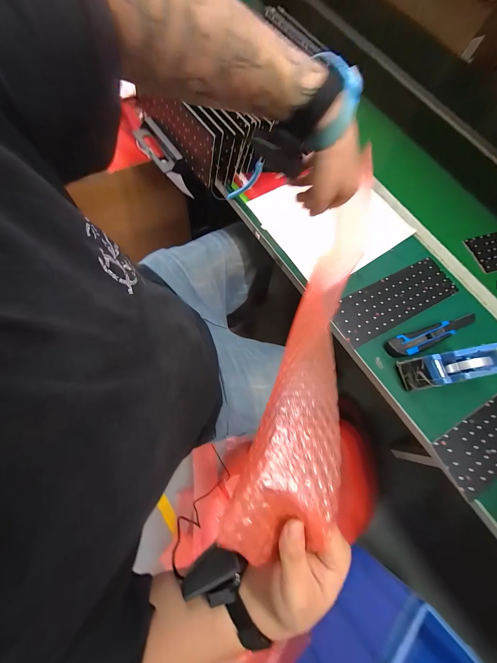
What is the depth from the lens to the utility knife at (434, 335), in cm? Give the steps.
Edge pixels: (384, 348), (474, 321)
True size parallel to the image plane: about 17.5 cm
Apparent size = sqrt((474 - 384)^2 + (348 - 321)^2) = 94 px
Focal length: about 240 px
Distance from the camera = focal length * true size / apparent size = 240 * 17.5 / 94 = 44.7 cm
